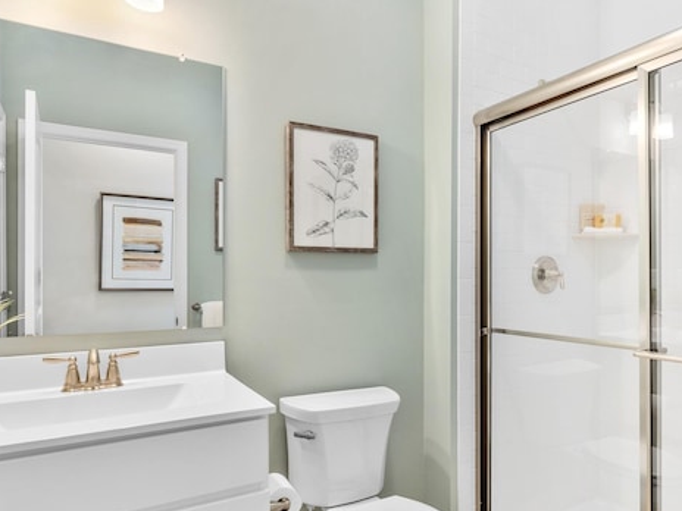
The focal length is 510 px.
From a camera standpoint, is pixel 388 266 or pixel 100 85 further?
pixel 388 266

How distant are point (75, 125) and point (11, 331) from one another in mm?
614

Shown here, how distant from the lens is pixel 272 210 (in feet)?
5.96

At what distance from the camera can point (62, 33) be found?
5.13 feet

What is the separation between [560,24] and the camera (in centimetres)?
233

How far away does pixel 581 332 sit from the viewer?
1.73m

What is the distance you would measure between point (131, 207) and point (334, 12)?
3.40 ft

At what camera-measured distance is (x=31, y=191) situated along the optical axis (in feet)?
4.98

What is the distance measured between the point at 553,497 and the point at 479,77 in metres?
1.66

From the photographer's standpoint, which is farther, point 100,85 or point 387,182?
point 387,182

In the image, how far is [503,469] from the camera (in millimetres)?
1924

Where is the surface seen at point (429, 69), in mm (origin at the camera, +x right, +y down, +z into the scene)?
(371, -766, 2102)

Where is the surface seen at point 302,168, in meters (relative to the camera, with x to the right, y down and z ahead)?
(-0.14, -0.31, 1.85)

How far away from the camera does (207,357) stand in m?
1.67

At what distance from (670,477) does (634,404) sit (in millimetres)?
229

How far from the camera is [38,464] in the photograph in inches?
40.8

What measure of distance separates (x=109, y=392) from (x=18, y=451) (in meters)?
0.43

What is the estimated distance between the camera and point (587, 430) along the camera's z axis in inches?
68.8

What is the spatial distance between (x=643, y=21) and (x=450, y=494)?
2242 mm

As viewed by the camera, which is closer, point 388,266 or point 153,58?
point 153,58

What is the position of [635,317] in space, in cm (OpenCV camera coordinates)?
(95, 20, 156)
